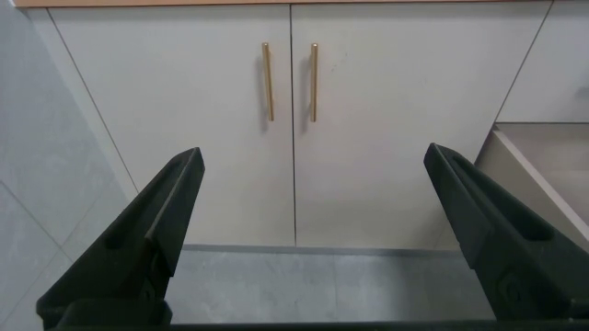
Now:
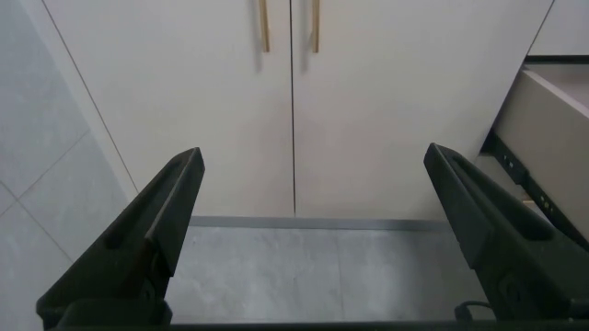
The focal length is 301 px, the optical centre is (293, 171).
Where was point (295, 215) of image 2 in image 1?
[296, 245]
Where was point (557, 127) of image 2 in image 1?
[518, 188]
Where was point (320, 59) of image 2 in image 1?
[318, 125]
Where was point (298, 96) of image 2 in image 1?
[298, 150]
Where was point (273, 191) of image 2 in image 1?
[276, 225]
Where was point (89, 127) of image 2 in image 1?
[114, 173]
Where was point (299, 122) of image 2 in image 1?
[299, 171]
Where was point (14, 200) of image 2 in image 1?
[56, 247]
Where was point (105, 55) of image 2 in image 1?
[131, 118]
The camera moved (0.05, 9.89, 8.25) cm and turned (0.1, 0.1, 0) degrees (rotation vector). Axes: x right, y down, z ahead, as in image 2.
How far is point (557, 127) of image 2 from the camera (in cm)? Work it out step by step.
Same point in image 1: (518, 188)
Lens distortion: small
Corrected for the turn = (518, 188) rotated by (-0.1, -0.1, 0) degrees = (517, 189)
Disparity in y = 189 - 127 = 62 px
Pixels from centre = 189 - 171 = 18 px
Depth = (focal length * move down - pixels from centre * move ahead) / disparity = (301 * 9.89 - 18 * 8.25) / 62 = (2976.89 - 148.5) / 62 = 2828.39 / 62 = 45.6 cm
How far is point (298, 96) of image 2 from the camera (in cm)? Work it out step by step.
Same point in image 1: (298, 150)
Lens distortion: small
Corrected for the turn = (298, 150) rotated by (-0.1, -0.1, 0) degrees = (297, 151)
Disparity in y = 151 - 96 = 55 px
Pixels from centre = 151 - 171 = -20 px
Depth = (focal length * move down - pixels from centre * move ahead) / disparity = (301 * 9.89 - (-20) * 8.25) / 55 = (2976.89 - (-165)) / 55 = 3141.89 / 55 = 57.1 cm
